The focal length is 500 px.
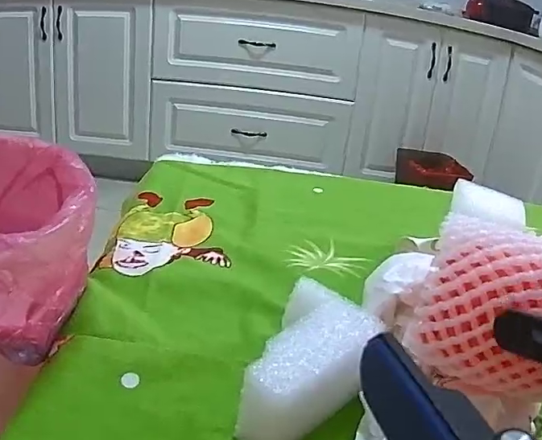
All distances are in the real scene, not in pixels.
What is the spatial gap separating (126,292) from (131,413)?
0.107 m

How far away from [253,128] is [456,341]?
1616 mm

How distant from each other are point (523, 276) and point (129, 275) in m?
0.262

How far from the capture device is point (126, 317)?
0.309 metres

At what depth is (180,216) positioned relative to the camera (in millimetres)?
442

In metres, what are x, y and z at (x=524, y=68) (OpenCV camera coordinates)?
(0.936, -0.513, 1.559)

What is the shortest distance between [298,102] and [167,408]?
1.583 m

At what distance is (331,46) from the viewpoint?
1.651 meters

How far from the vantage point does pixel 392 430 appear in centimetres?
10.0

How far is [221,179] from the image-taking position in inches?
20.66

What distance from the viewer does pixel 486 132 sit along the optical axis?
1779 millimetres

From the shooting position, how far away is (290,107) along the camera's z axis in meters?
1.749

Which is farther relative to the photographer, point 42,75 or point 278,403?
point 42,75

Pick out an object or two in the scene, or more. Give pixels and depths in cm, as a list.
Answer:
- white foam slab (305, 374): 22.6 cm

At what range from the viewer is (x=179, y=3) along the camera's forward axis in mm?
1577

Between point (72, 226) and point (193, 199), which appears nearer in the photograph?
point (72, 226)

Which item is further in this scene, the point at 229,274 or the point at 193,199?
the point at 193,199

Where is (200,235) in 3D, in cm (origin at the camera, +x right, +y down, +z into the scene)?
(-6.0, 1.3, 42.1)
